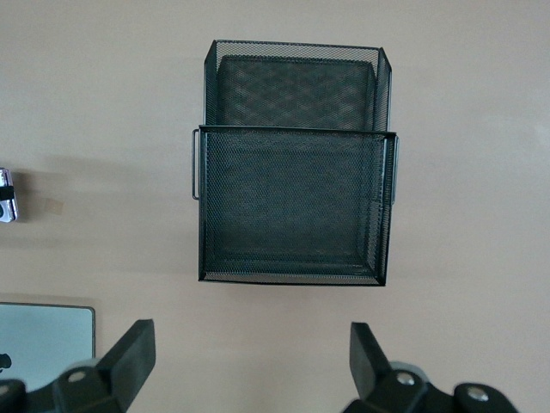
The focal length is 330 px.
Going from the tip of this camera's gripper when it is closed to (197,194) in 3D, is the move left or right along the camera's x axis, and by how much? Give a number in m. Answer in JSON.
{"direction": "left", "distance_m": 0.097}

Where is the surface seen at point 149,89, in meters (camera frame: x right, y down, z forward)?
(-0.212, -0.196, 0.551)

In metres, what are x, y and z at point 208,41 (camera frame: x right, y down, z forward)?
(-0.113, -0.273, 0.544)

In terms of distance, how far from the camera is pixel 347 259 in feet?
1.914

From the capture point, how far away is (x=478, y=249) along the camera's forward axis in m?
0.590

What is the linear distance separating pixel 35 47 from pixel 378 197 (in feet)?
1.960

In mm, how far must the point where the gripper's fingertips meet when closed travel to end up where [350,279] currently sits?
302

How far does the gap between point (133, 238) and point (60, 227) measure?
0.420ft

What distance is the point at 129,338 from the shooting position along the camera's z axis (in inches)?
5.13

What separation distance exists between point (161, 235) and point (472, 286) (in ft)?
1.849

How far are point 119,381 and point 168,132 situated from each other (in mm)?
497

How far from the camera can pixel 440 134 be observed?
0.567 m

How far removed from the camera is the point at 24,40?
1.768 feet

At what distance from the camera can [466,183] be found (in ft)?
1.894

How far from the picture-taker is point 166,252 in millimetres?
581

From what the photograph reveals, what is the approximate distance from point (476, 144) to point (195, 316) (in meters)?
0.577

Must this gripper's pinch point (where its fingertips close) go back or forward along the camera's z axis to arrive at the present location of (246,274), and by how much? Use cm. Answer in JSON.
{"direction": "forward", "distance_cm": 27.9}

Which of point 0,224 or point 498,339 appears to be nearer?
point 0,224

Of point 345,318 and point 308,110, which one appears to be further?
point 345,318

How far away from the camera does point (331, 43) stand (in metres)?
0.548

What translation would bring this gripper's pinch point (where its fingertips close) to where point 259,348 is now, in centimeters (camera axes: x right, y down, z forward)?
(-2.2, 19.6, 43.8)

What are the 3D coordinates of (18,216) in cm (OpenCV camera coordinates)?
(-44.7, 1.5, 57.0)

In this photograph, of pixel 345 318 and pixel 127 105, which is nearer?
pixel 127 105

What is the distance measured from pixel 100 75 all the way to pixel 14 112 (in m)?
0.159

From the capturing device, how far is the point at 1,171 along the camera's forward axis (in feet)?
1.737
